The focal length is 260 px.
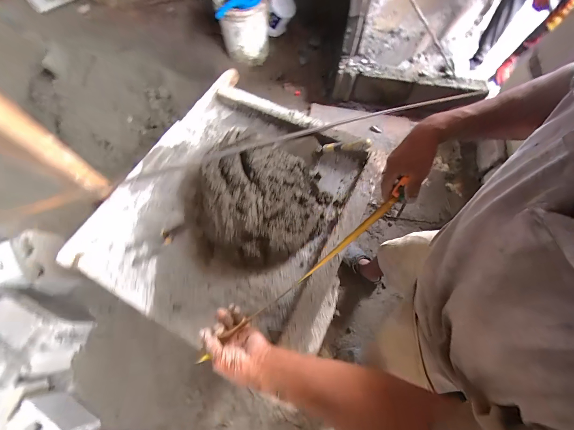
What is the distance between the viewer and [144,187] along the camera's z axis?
0.799 metres

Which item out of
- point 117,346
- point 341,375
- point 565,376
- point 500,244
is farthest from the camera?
point 117,346

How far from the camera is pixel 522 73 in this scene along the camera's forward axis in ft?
4.211

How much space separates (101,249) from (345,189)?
701 mm

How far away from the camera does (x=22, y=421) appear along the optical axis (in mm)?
910

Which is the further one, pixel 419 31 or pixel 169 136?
pixel 419 31

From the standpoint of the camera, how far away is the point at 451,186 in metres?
1.468

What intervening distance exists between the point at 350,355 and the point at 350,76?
1.449m

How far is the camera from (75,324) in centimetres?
105.8

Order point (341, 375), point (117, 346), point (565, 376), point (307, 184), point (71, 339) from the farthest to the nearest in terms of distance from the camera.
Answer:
1. point (117, 346)
2. point (71, 339)
3. point (307, 184)
4. point (341, 375)
5. point (565, 376)

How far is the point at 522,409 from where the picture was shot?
0.183 metres

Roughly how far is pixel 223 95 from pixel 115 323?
3.887 ft

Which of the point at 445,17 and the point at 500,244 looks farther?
the point at 445,17

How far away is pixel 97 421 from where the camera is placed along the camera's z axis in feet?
3.525

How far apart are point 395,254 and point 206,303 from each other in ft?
1.742

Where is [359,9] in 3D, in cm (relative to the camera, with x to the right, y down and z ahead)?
(34.5, -97.9, 125.5)

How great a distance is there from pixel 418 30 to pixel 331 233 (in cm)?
168.5

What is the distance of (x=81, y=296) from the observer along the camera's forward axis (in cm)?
120.3

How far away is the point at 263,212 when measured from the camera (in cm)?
64.9

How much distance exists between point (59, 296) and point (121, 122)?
93.3 centimetres

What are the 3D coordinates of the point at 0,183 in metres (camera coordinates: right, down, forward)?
(-1.596, -0.175, 1.469)

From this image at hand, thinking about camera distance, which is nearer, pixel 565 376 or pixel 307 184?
pixel 565 376

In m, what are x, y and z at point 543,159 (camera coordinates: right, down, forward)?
(0.232, -0.050, 0.239)
